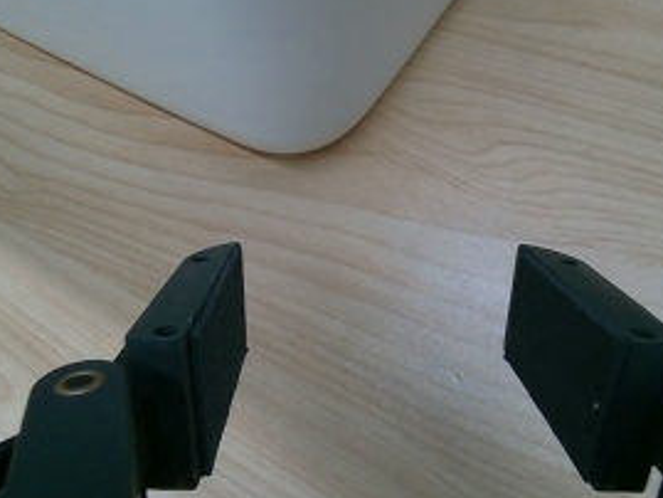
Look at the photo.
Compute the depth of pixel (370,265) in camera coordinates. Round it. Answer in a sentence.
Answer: That's 7 in.
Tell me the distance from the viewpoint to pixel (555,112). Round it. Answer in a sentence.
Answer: It's about 8 in away.
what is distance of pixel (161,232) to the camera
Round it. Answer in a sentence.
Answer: The camera is 8 in from pixel (161,232).
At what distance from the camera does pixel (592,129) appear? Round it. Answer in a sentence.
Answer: The camera is 8 in from pixel (592,129).
